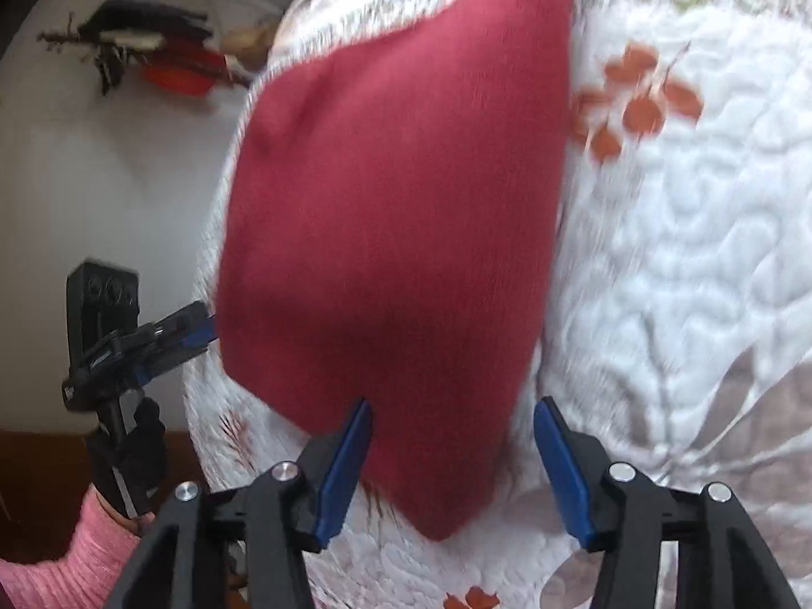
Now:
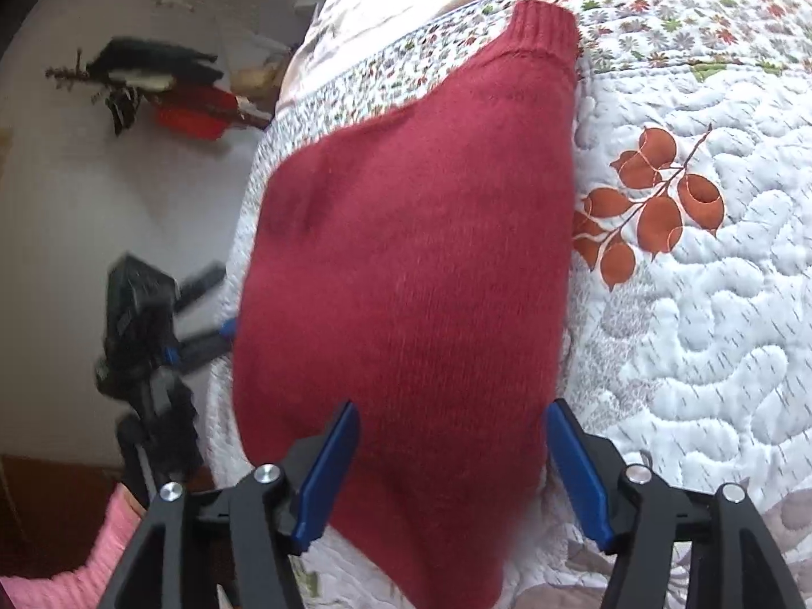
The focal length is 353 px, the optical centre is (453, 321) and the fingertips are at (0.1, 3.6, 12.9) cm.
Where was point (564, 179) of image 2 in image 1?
[561, 85]
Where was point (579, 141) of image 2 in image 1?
[571, 53]
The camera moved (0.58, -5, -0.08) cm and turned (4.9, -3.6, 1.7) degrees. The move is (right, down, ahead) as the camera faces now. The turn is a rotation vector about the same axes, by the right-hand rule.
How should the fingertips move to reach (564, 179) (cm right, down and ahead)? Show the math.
Same point in image 1: (561, 85)
Lens distortion: too large to triangulate
Estimated depth ≈ 14.4 cm
Right of the camera ≈ 5.0 cm
Down from the camera ≈ -6.4 cm
Offset = (right, down, depth) − fingertips = (5.0, -6.4, 14.4) − (0.1, 3.6, 12.9) = (4.9, -10.0, 1.5) cm
Between the fingers? no
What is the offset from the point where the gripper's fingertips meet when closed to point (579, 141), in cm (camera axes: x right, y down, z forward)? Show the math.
Same point in image 1: (571, 53)
Lens distortion: too large to triangulate
Estimated depth ≈ 16.5 cm
Right of the camera ≈ 6.9 cm
Down from the camera ≈ -9.8 cm
Offset = (right, down, depth) − fingertips = (6.9, -9.8, 16.5) − (0.1, 3.6, 12.9) = (6.8, -13.4, 3.6) cm
Between the fingers? no
